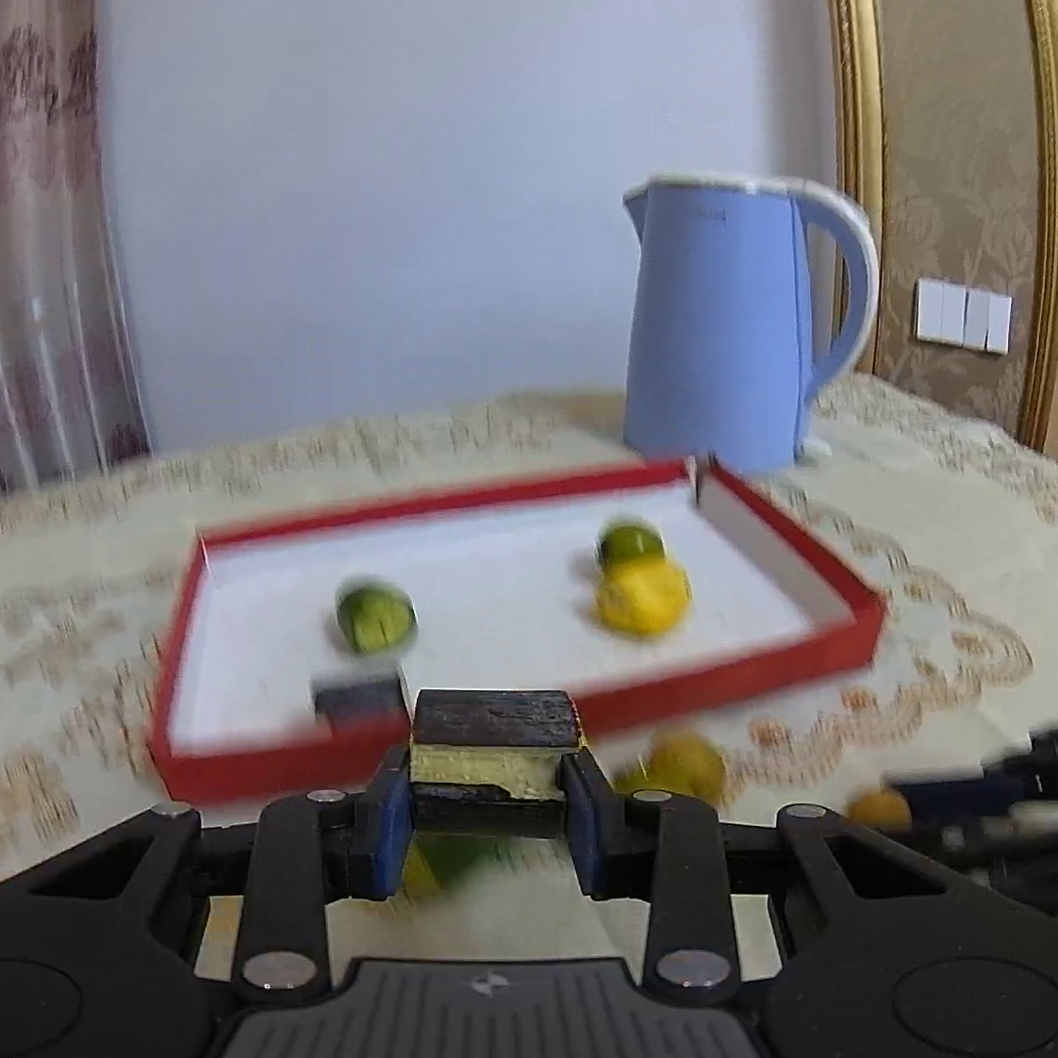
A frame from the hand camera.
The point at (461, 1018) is 0.136 m above the work surface.
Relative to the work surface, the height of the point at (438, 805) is 0.089 m.
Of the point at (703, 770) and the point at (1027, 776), the point at (1027, 776) is higher.
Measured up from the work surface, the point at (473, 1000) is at 0.135 m.
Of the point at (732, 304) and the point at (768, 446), the point at (732, 304) is higher.
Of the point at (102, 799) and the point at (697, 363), the point at (697, 363) is higher.
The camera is 0.197 m above the work surface.
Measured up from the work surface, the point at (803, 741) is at 0.000 m.
